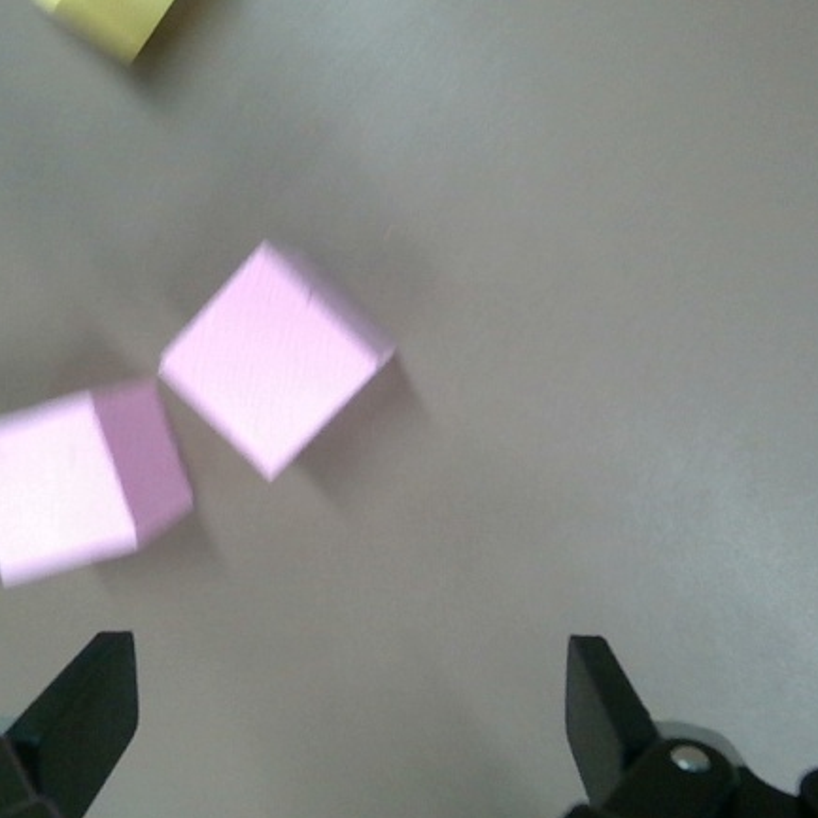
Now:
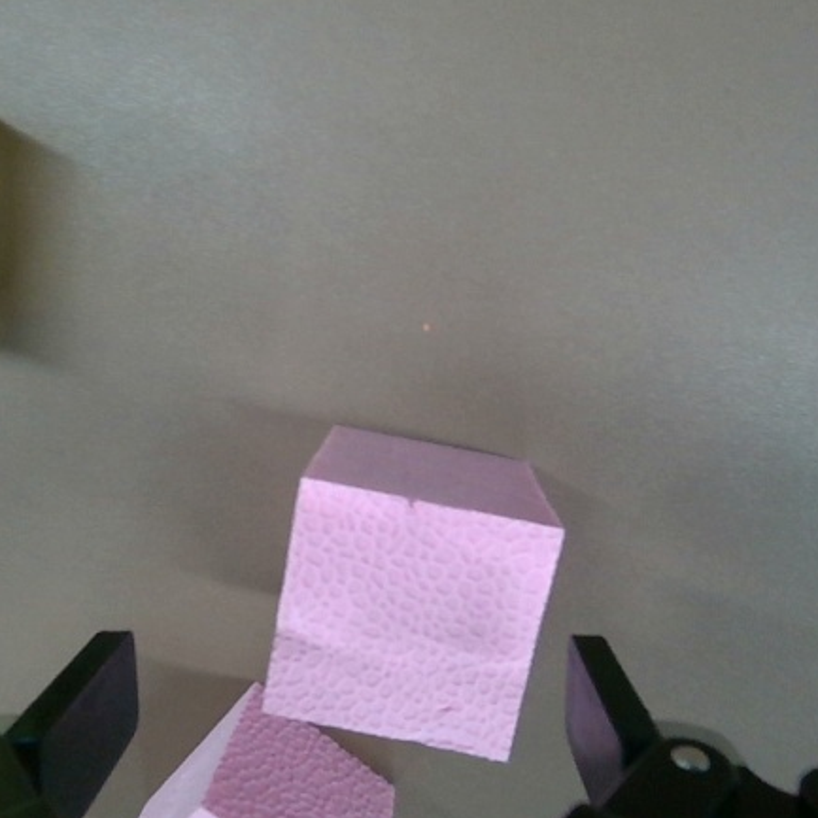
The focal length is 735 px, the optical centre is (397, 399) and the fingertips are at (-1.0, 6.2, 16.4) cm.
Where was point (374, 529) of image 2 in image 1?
[281, 300]
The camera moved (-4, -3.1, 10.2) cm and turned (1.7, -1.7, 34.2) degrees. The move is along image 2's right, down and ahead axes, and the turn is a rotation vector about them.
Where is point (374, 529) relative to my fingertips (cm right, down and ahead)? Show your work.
Match in image 1: (281, 300)
Lens distortion: small
Without the rotation = (281, 300) rotated by (-1.7, 1.7, -34.2) degrees = (273, 397)
Disparity in y = 397 - 529 = -132 px
Pixels from centre = 397 - 399 = -2 px
Depth = (focal length · move down - pixels from centre · move ahead) / disparity = (735 · (-3.1) - (-2) · 10.2) / (-132) = (-2278.5 - (-20.4)) / (-132) = -2258.1 / (-132) = 17.1 cm
Right of the camera = (x - centre x) · depth / focal length = (374 - 397) · 17.1 / 735 = -0.5 cm
Down from the camera = (y - centre y) · depth / focal length = (529 - 399) · 17.1 / 735 = 3.0 cm
Offset = (right, down, depth) - fingertips = (-0.5, 3.0, 17.1) - (-1.0, 6.2, 16.4) = (0.5, -3.2, 0.7) cm
Between the fingers? no
